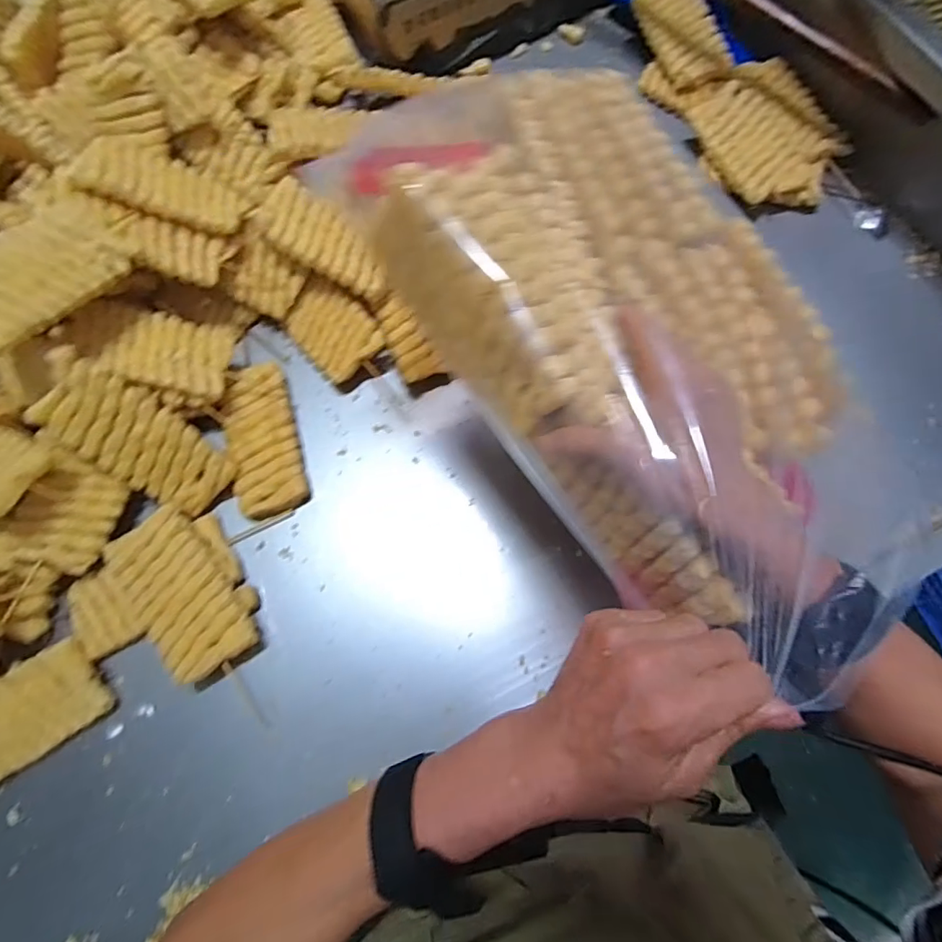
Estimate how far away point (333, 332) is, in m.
0.557
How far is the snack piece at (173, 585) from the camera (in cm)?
48.3
